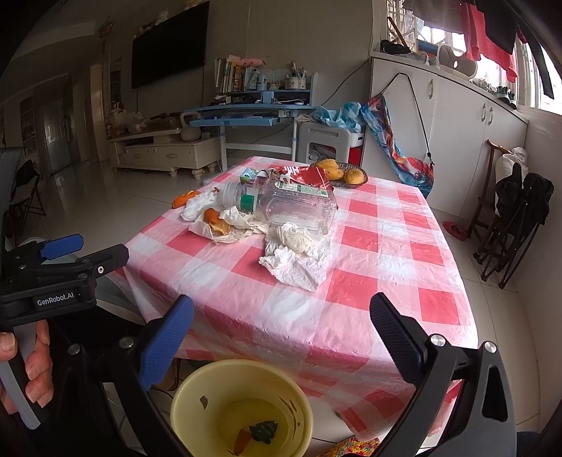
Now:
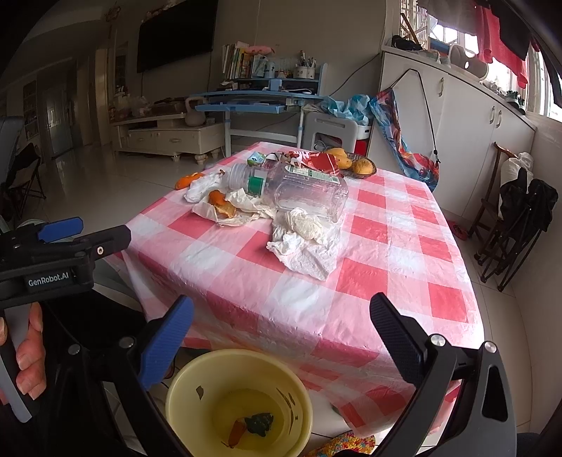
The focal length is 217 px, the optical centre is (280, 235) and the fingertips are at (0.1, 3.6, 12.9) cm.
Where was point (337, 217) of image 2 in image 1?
[327, 229]
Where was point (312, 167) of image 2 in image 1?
[301, 182]
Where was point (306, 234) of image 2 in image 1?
[297, 248]
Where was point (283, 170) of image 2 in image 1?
[273, 187]
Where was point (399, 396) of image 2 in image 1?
[397, 398]
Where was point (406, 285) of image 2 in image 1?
[396, 291]
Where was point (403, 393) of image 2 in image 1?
[401, 396]
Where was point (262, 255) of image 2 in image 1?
[256, 270]
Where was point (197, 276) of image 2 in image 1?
[195, 291]
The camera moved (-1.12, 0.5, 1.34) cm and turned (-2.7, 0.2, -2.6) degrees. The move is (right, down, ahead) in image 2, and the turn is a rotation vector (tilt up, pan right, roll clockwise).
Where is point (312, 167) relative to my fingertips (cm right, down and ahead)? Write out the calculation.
Same point in image 1: (301, 182)
Lens distortion: small
Without the rotation = (301, 182) rotated by (2.7, -0.2, 2.6) degrees = (303, 172)
Parallax in x = 303 - 312 = -9 px, too small to triangulate
Depth by eye ≈ 29.8 cm
Right of the camera ≈ 4.5 cm
Down from the camera ≈ -9.8 cm
Offset = (right, down, depth) - fingertips = (4.5, -9.8, 29.8) - (0.1, 3.6, 12.9) = (4.4, -13.4, 16.9) cm
Between the fingers? no
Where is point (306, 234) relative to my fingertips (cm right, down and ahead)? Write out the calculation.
Same point in image 1: (297, 248)
Lens distortion: small
Without the rotation = (297, 248) rotated by (2.7, -0.2, 2.6) degrees = (296, 238)
Parallax in x = 296 - 306 = -10 px
Pixels from centre = 296 - 280 = 16 px
Depth = (focal length × move right - pixels from centre × move ahead) / parallax = (217 × (-1.12) - 16 × 1.34) / (-10) = (-243.04 - 21.44) / (-10) = -264.48 / (-10) = 26.4 cm
Right of the camera = (x - centre x) × depth / focal length = (306 - 280) × 26.4 / 217 = 3.2 cm
Down from the camera = (y - centre y) × depth / focal length = (234 - 235) × 26.4 / 217 = -0.1 cm
Offset = (right, down, depth) - fingertips = (3.2, -0.1, 26.4) - (0.1, 3.6, 12.9) = (3.1, -3.7, 13.5) cm
Between the fingers? no
